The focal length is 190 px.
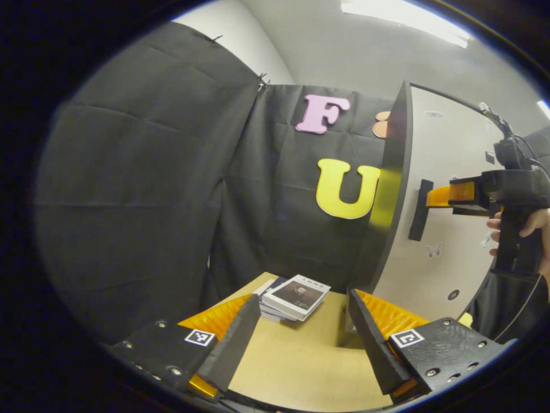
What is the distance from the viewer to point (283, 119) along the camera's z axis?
1093 mm

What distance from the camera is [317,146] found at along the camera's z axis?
1.001 meters

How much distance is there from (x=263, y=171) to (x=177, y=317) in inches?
46.95

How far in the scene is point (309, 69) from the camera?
7.110ft

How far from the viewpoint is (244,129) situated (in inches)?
43.50

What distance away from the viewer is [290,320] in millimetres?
552

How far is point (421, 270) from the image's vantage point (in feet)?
1.093

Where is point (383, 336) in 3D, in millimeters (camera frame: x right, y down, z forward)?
(56, 84, 64)

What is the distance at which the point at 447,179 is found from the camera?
30.6cm

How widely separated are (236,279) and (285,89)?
151.9cm

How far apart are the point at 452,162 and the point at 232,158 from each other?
112.3 centimetres

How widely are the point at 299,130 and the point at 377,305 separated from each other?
3.738ft

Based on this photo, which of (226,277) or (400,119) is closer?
(400,119)

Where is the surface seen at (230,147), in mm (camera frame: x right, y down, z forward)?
(-289, -413, 1080)

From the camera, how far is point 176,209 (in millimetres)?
859

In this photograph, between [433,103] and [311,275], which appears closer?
[433,103]

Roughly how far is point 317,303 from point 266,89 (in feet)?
5.107

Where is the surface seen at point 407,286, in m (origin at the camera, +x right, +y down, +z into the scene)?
(0.337, 0.244, 0.347)

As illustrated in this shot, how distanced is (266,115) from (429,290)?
1355mm

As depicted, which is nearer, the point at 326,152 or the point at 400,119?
the point at 400,119

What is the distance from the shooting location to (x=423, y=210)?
0.303m
